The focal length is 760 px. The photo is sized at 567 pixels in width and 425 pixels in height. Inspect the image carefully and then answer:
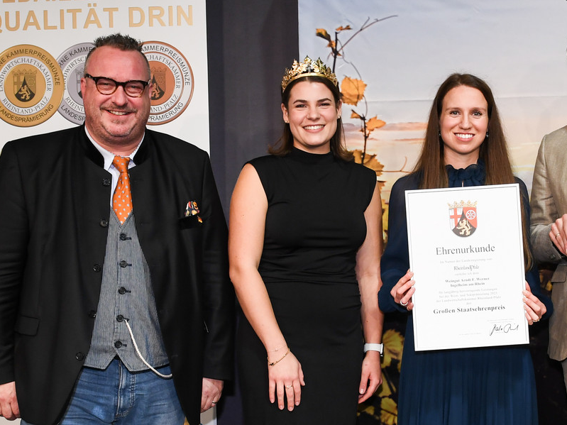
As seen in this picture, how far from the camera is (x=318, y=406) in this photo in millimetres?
2338

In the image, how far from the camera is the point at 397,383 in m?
3.07

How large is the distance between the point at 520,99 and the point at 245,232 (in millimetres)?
1326

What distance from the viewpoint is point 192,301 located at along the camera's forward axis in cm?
245

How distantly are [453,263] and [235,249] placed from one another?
67 cm

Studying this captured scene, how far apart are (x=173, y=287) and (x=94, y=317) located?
0.81ft

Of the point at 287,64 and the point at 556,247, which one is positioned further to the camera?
the point at 287,64

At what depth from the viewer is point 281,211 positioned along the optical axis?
2387mm

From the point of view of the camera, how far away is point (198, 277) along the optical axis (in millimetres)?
2500

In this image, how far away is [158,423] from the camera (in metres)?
2.47

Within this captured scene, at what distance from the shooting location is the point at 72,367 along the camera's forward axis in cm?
232

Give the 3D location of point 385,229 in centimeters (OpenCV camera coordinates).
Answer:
(39, 7, 285)

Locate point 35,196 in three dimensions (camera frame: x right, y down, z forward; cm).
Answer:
(-73, -4, 242)

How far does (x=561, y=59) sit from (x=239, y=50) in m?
1.38

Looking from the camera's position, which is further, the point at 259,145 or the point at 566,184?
the point at 259,145

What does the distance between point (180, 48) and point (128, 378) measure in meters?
1.47

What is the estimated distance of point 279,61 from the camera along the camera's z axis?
11.3 feet

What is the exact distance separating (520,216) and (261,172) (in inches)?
32.0

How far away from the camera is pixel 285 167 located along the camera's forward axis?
2.45 meters

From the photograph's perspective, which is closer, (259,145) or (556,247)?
(556,247)

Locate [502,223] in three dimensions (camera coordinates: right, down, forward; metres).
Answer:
(0.66, 0.03, 2.24)
